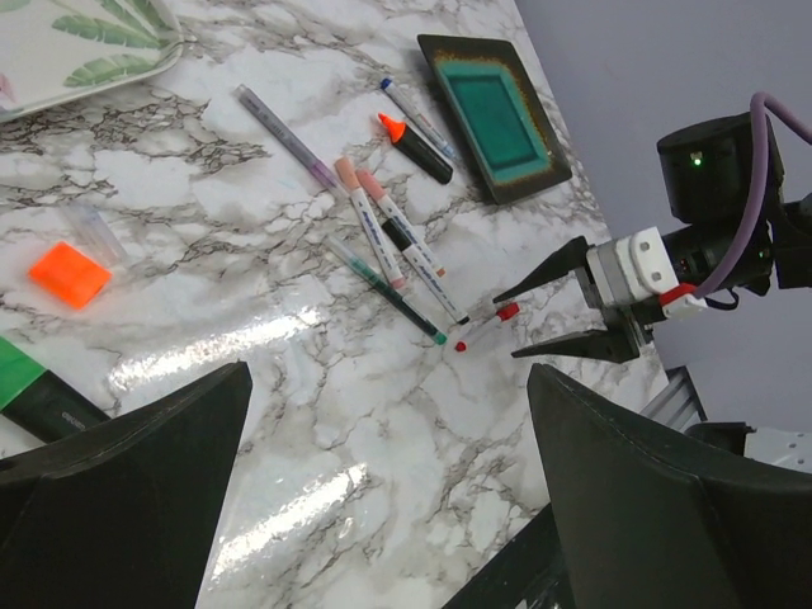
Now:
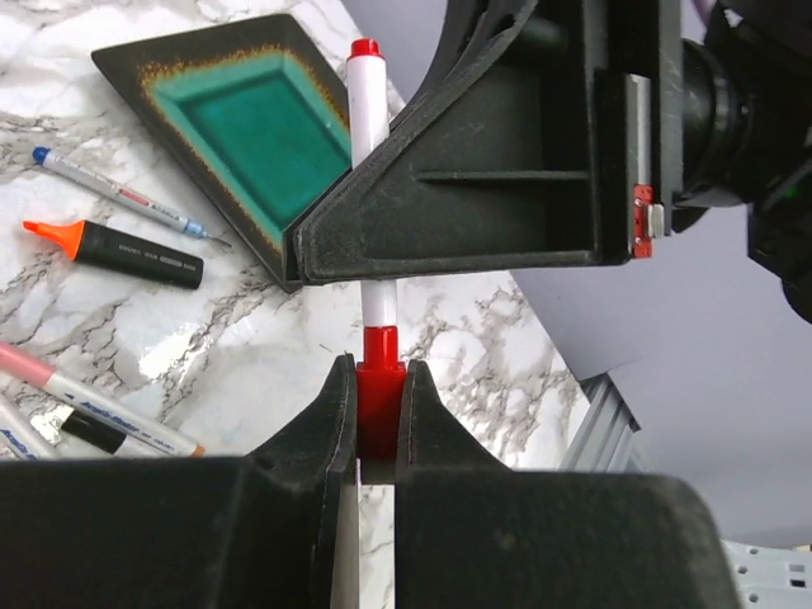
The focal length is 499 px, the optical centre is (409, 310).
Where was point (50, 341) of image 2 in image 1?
[380, 180]
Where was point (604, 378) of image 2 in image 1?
[682, 370]
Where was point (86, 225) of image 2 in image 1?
[405, 125]
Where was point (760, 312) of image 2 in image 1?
out of view
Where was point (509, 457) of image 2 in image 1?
[608, 384]
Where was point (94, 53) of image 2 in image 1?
[419, 36]
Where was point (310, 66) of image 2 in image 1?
[517, 78]
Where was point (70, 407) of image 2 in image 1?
[385, 218]
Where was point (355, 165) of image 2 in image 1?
moved
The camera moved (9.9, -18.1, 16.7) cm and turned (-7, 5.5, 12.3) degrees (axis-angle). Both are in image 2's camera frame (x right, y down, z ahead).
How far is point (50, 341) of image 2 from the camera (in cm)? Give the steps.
Same point in image 1: (380, 180)
Lens distortion: small
Without the rotation = (380, 180) rotated by (7, -5.5, -12.3) degrees = (294, 126)
Disparity in x = 294 - 50 = 244 px
Pixels from centre = 294 - 409 = -115 px
Depth = (focal length * move right - pixels from centre * move ahead) / disparity = (499 * 9.9 - (-115) * 16.7) / 244 = (4940.1 - (-1920.5)) / 244 = 6860.6 / 244 = 28.1 cm
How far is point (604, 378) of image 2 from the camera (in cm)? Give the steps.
Same point in image 1: (682, 370)
Lens distortion: small
Without the rotation = (682, 370) rotated by (7, -5.5, -12.3) degrees = (623, 256)
Disparity in y = 256 - 378 = -122 px
Pixels from centre = 256 - 310 = -54 px
Depth = (focal length * move down - pixels from centre * move ahead) / disparity = (499 * (-18.1) - (-54) * 16.7) / (-122) = (-9031.9 - (-901.8)) / (-122) = -8130.1 / (-122) = 66.6 cm
